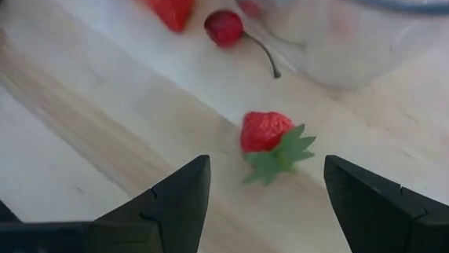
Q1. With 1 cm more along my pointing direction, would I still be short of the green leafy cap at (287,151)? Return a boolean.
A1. True

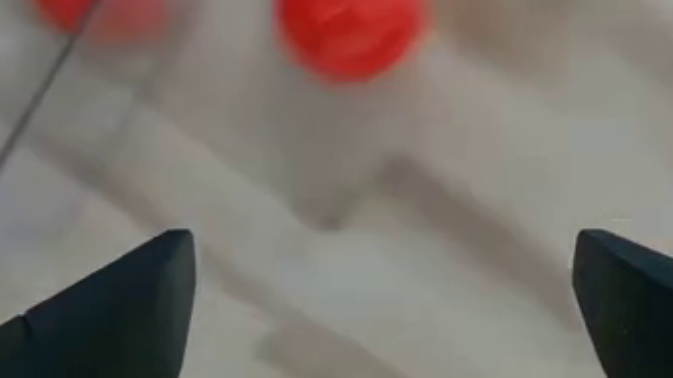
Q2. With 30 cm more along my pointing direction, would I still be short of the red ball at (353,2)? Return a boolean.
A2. False

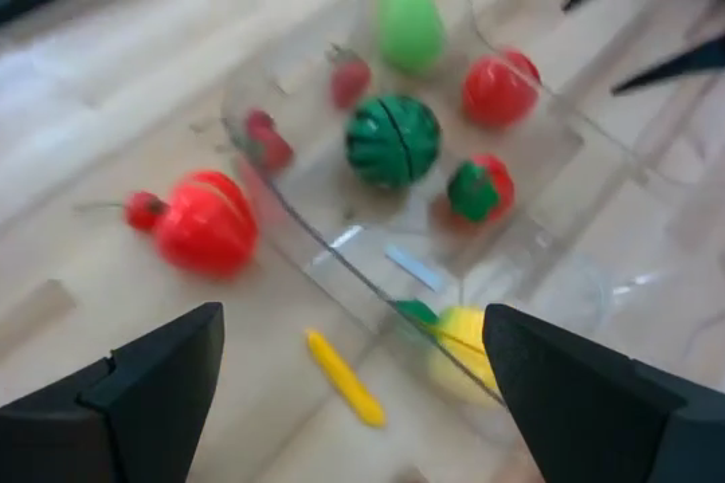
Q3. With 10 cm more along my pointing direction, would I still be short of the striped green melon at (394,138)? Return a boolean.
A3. True

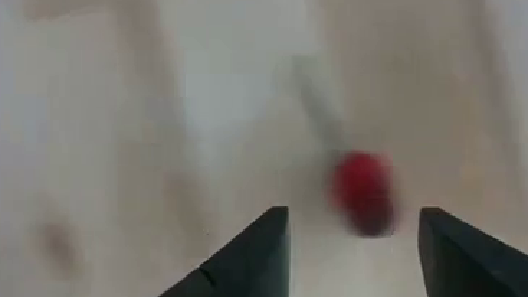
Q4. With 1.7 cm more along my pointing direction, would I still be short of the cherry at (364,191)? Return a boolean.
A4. True

